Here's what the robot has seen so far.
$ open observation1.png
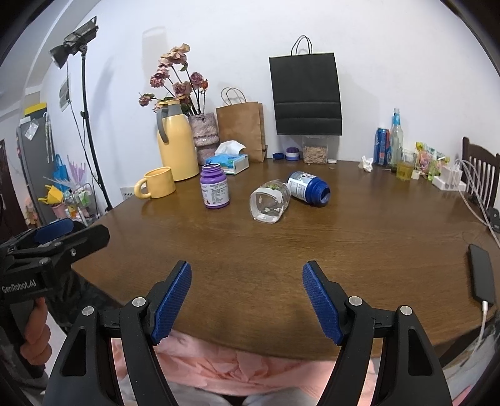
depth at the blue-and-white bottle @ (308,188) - 39.6 centimeters.
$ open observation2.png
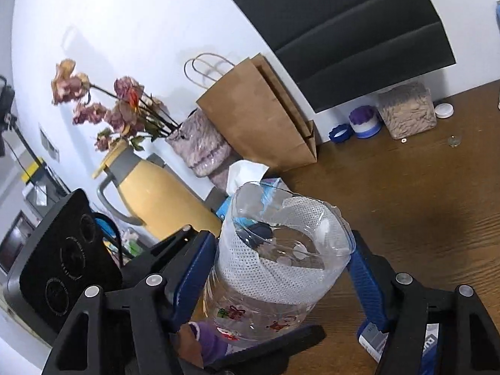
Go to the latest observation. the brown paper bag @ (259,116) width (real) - 26.2 centimeters.
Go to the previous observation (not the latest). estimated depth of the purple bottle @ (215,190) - 43.0 centimeters.
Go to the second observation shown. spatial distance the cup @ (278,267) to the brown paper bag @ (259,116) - 43.3 centimeters.
